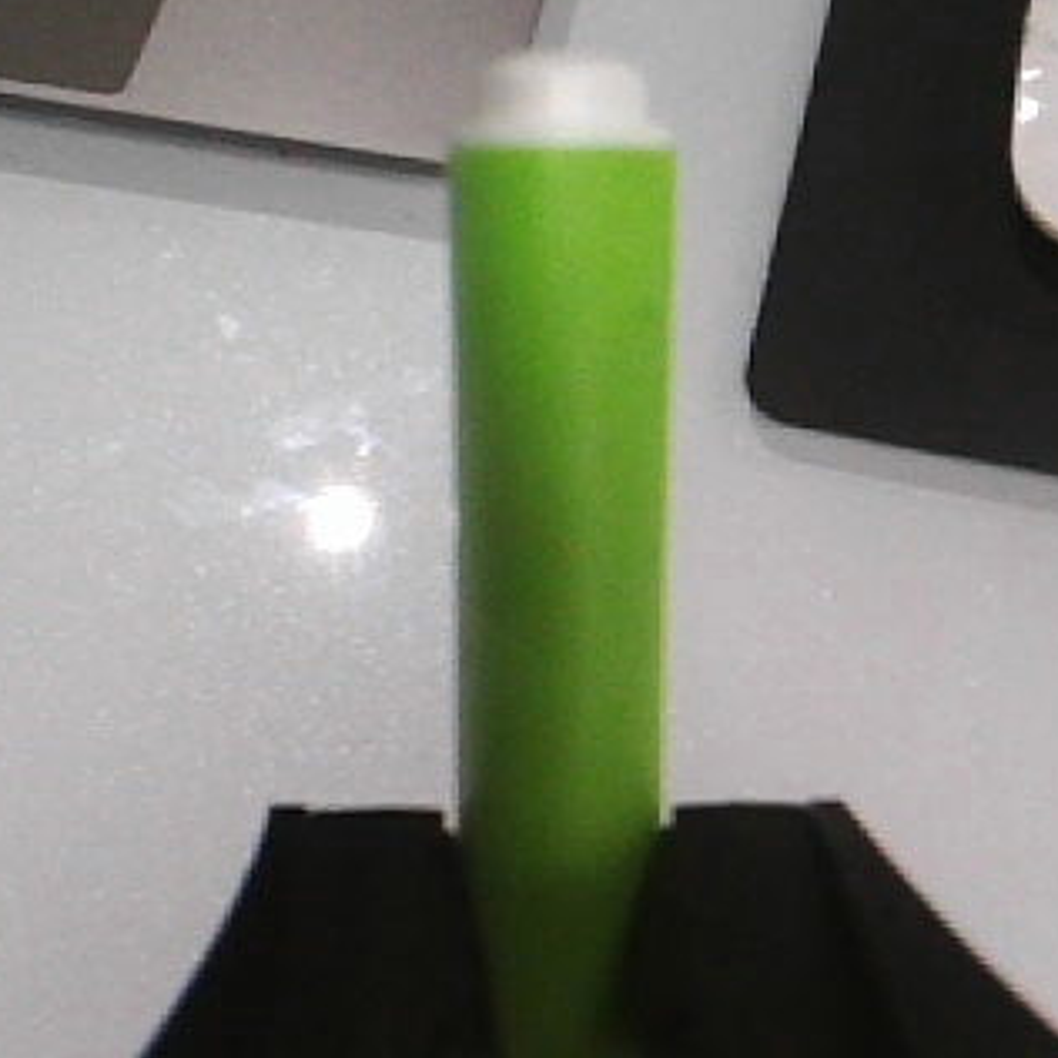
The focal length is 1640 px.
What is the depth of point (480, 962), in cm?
10.8
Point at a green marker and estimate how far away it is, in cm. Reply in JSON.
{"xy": [560, 172], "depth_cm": 9.6}
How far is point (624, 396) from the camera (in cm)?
10.0
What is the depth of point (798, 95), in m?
0.372
